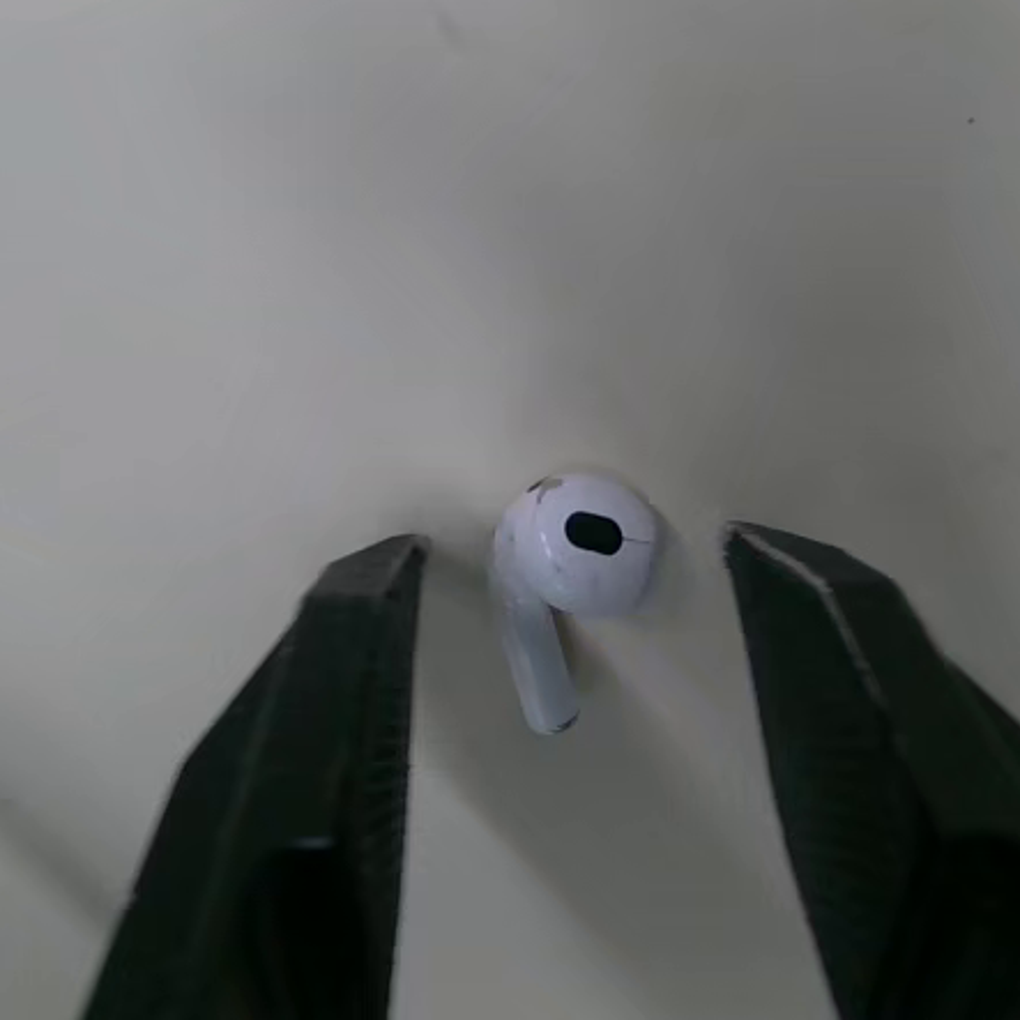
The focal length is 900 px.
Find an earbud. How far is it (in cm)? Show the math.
Pixel: (576, 542)
Edge pixels: (512, 668), (612, 482)
Span in the image = √((612 - 512)² + (668 - 482)²) = 211 px
Actual span ≈ 2.4 cm
Distance = focal length · actual span / span in the image = 900 · 2.4 / 211 = 10.2 cm
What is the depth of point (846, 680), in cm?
6.9
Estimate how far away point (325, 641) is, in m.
0.07
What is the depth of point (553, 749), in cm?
10.5
